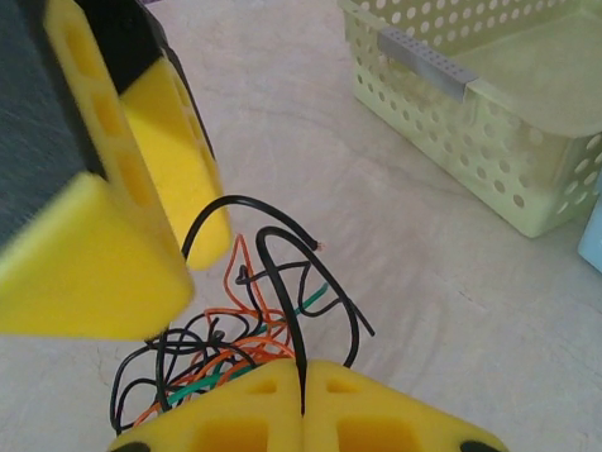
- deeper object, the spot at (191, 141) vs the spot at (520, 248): the spot at (520, 248)
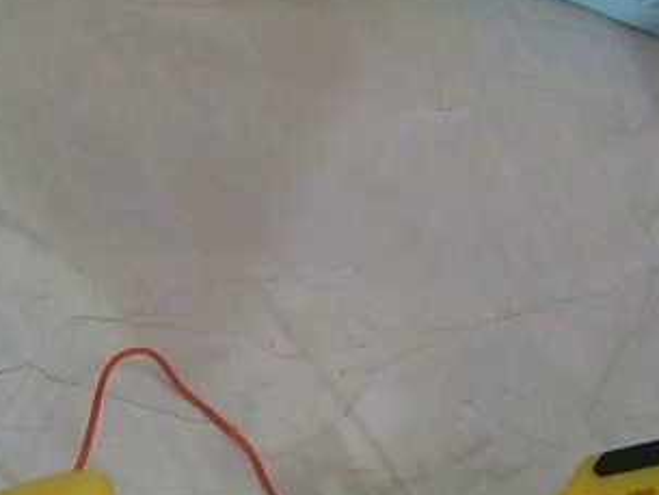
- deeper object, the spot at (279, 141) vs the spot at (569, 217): the spot at (569, 217)
